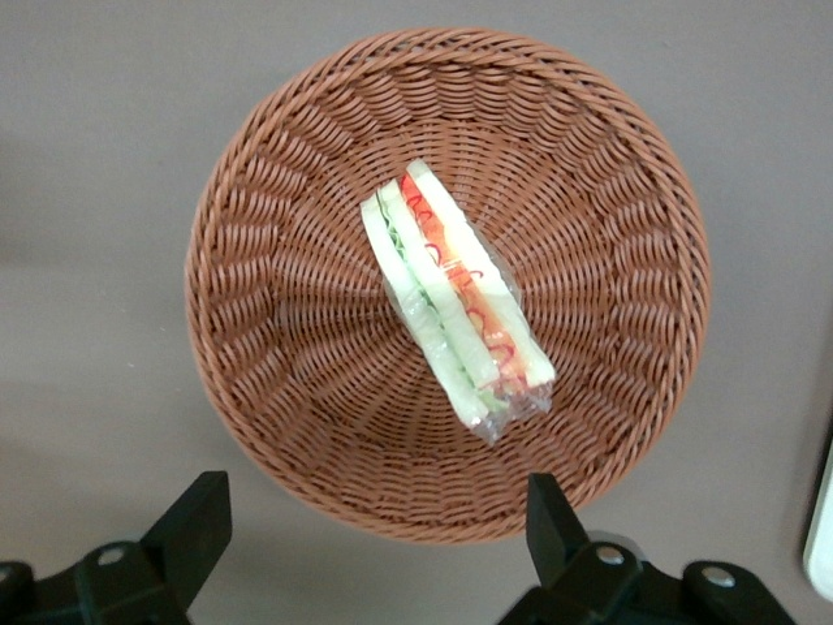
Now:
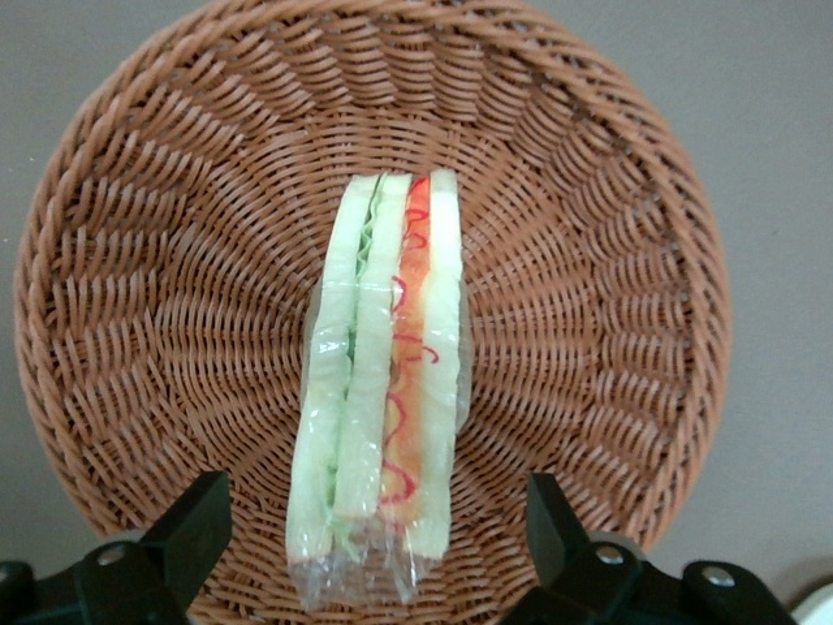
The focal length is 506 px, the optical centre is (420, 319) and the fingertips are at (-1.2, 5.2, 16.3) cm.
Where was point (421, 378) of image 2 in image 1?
[479, 289]
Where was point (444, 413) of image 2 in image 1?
[505, 300]
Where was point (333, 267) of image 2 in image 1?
[386, 264]
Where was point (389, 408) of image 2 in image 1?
[472, 317]
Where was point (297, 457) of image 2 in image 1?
[438, 374]
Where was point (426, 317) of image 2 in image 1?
[459, 254]
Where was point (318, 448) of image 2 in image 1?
[446, 362]
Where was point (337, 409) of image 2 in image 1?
[443, 336]
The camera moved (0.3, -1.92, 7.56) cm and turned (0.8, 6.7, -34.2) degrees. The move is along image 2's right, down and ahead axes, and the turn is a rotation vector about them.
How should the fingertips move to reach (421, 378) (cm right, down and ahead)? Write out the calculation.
Same point in image 1: (479, 289)
Lens distortion: small
Without the rotation = (479, 289) rotated by (-0.8, -6.7, 34.2) degrees = (428, 317)
Shift in y = 317 − 378 = -61 px
Pixels from centre = 317 − 319 = -2 px
Depth = (focal length × move down − pixels from centre × move ahead) / shift = (506 × (-1.92) − (-2) × 7.56) / (-61) = (-971.52 − (-15.12)) / (-61) = -956.4 / (-61) = 15.7 cm
Right of the camera = (x − centre x) × depth / focal length = (421 − 420) × 15.7 / 506 = 0.0 cm
Down from the camera = (y − centre y) × depth / focal length = (378 − 319) × 15.7 / 506 = 1.8 cm
Offset = (right, down, depth) − fingertips = (0.0, 1.8, 15.7) − (-1.2, 5.2, 16.3) = (1.2, -3.4, -0.6) cm
Between the fingers? no
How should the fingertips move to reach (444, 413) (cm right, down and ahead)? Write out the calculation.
Same point in image 1: (505, 300)
Lens distortion: small
Without the rotation = (505, 300) rotated by (-0.8, -6.7, 34.2) degrees = (442, 340)
Shift in y = 340 − 413 = -73 px
Pixels from centre = 340 − 319 = 21 px
Depth = (focal length × move down − pixels from centre × move ahead) / shift = (506 × (-1.92) − 21 × 7.56) / (-73) = (-971.52 − 158.76) / (-73) = -1130.28 / (-73) = 15.5 cm
Right of the camera = (x − centre x) × depth / focal length = (444 − 420) × 15.5 / 506 = 0.7 cm
Down from the camera = (y − centre y) × depth / focal length = (413 − 319) × 15.5 / 506 = 2.9 cm
Offset = (right, down, depth) − fingertips = (0.7, 2.9, 15.5) − (-1.2, 5.2, 16.3) = (1.9, -2.3, -0.8) cm
Between the fingers? no
